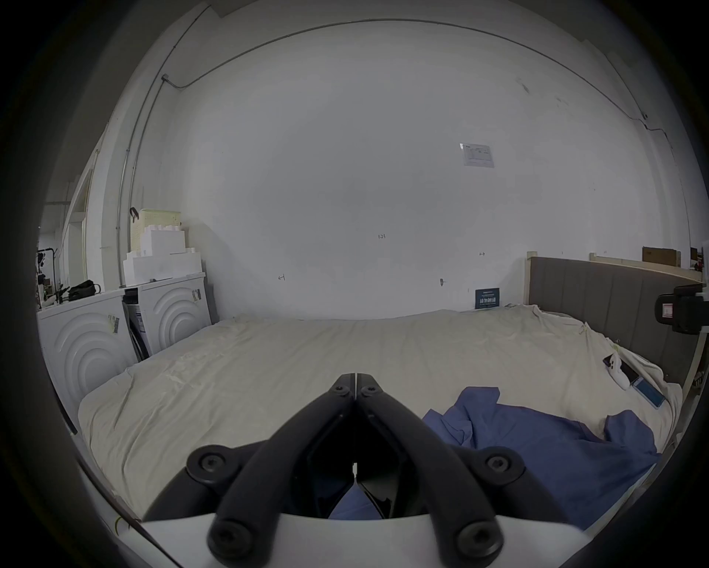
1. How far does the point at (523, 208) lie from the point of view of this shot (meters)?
The depth is 1.008 meters.
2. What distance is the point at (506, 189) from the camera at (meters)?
It's about 1.008 meters away.
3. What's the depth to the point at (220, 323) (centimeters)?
Roughly 114.2 centimeters.
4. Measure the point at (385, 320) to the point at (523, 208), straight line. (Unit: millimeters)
Best guess: 1152 millimeters.
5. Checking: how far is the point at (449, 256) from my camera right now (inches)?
About 44.5 inches from the camera.
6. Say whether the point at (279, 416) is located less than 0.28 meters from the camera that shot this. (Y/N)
N
